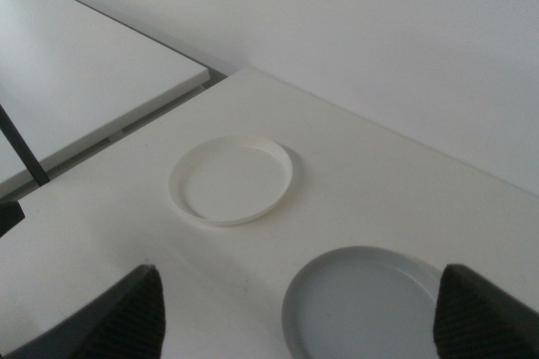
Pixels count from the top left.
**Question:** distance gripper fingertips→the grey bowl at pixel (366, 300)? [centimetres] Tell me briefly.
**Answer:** roughly 41.8 cm

